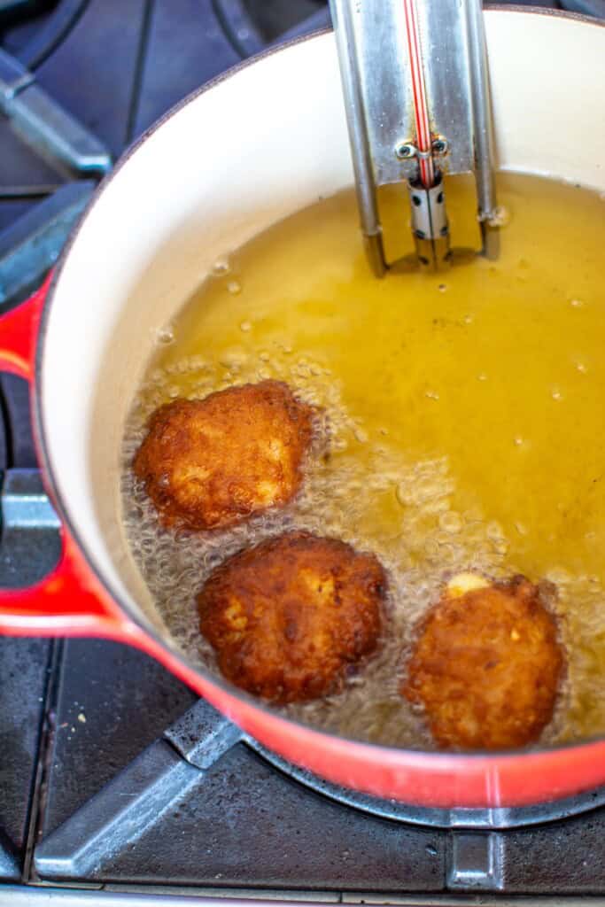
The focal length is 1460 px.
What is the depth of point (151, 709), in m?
0.559
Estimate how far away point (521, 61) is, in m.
0.587
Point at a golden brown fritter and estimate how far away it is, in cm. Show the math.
Pixel: (292, 615)
Endpoints: (211, 642), (384, 582)
Apparent size = √((384 − 211)² + (642 − 582)²) = 183 px
True size ≈ 6.5 cm
Distance = focal length × true size ÷ apparent size = 1460 × 6.5 ÷ 183 = 51.9 cm
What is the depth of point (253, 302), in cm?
62.7
